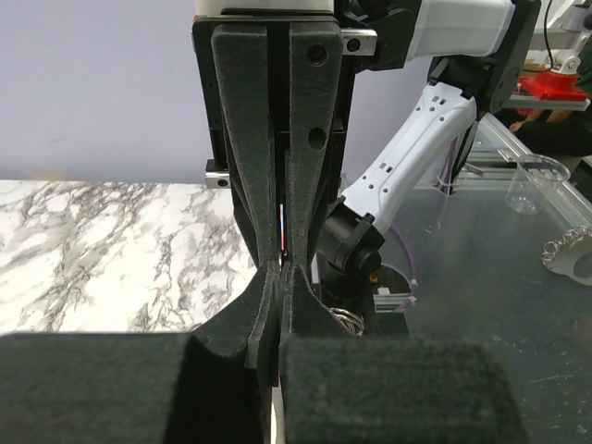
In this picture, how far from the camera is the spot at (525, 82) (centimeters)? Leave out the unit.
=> 110.0
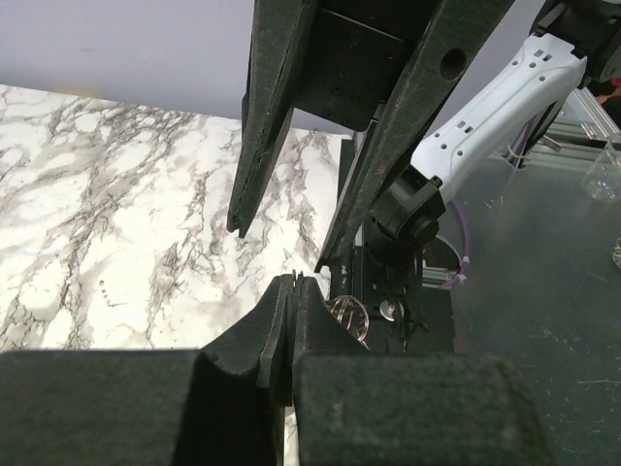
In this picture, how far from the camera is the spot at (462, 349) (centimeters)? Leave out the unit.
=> 44.9
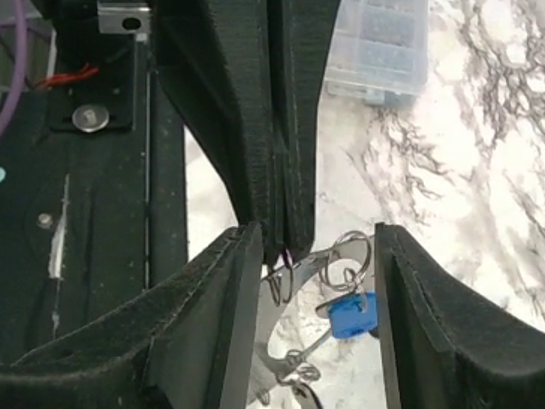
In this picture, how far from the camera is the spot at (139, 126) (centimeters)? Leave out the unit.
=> 53.4
